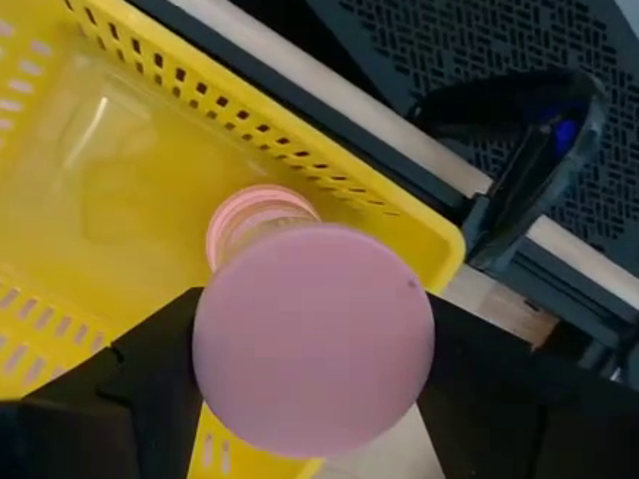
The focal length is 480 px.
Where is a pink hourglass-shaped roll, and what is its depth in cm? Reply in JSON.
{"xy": [315, 325], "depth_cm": 8.4}
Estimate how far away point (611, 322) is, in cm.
18.7
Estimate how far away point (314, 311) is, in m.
0.083
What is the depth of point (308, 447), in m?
0.087
